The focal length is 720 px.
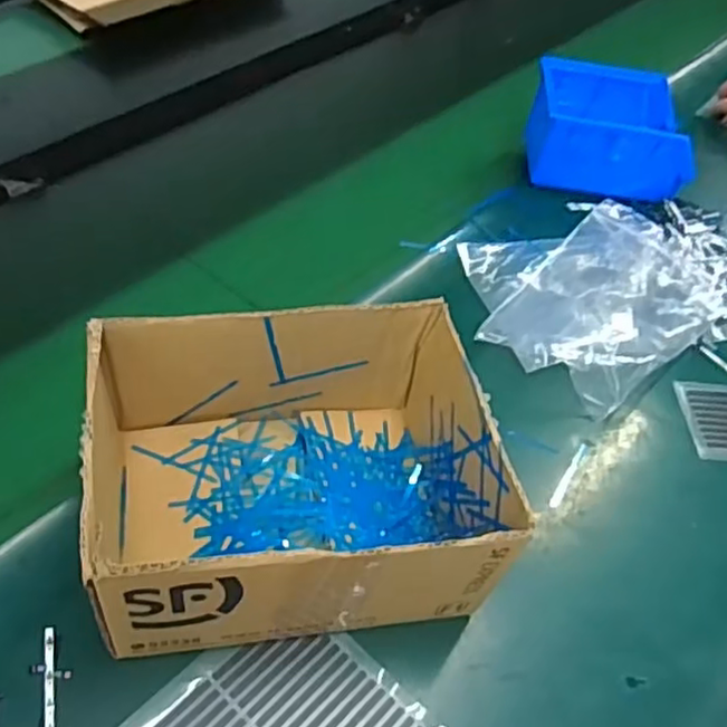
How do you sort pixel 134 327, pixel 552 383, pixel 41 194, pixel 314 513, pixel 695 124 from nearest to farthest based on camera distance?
pixel 134 327 → pixel 314 513 → pixel 552 383 → pixel 41 194 → pixel 695 124

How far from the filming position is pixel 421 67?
1.223 metres

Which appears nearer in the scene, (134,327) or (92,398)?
(92,398)

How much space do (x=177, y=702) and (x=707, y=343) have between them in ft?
1.550

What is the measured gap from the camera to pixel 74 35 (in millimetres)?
879

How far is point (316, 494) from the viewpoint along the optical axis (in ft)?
1.389

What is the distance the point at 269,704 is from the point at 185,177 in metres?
0.574

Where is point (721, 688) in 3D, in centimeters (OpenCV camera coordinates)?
(18.9, 17.5, 39.6)

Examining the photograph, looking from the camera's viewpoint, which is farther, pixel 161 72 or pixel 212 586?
pixel 161 72

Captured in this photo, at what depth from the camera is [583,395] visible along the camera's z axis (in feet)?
1.705

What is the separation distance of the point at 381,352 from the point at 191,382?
0.376 feet

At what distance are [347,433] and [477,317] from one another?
0.504 feet

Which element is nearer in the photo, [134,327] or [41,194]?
[134,327]

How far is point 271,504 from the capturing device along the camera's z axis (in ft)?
1.366

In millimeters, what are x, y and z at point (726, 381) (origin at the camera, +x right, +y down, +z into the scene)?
(266, 17, 575)

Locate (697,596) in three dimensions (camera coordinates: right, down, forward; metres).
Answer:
(0.196, 0.141, 0.445)

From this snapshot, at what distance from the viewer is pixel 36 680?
33.3 cm

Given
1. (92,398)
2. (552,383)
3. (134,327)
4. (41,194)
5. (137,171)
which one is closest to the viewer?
(92,398)

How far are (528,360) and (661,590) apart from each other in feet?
0.583

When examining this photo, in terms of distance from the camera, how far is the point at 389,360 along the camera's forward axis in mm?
446

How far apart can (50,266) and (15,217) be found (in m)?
0.050

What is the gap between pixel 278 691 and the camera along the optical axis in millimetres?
354

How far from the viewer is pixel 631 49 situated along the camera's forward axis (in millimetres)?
1202
